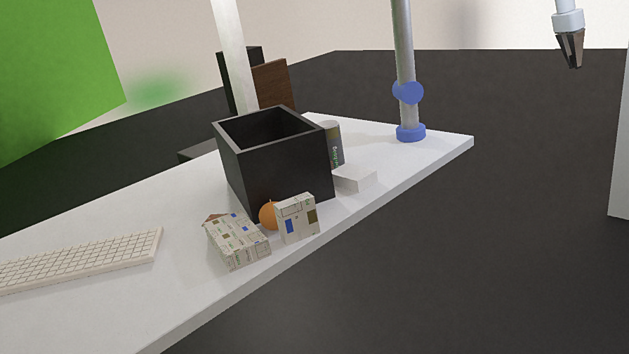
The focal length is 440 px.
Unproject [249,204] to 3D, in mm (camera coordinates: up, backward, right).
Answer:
(-60, -952, -140)

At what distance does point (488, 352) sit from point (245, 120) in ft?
3.22

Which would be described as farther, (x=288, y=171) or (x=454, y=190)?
(x=454, y=190)

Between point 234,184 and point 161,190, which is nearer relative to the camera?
point 234,184

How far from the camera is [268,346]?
147.8cm

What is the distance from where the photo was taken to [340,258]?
186.6 centimetres

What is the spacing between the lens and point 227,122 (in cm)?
116.6

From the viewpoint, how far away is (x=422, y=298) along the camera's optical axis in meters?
1.57

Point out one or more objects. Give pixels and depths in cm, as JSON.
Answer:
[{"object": "keyboard", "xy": [79, 260], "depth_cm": 92.7}, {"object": "box", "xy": [354, 177], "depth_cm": 103.8}]

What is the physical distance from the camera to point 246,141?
1204 mm

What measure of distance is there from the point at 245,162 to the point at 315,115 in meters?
0.80

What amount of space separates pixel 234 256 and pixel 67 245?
1.579 feet

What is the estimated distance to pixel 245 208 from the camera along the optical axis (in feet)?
3.38

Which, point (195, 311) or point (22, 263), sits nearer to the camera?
point (195, 311)

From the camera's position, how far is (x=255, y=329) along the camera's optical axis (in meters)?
1.56

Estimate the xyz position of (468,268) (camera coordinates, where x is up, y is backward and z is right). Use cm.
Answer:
(-34.8, -167.2, 58.5)

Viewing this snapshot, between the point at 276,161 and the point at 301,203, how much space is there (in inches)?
5.25

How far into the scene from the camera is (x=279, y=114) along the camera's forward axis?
1.22 m
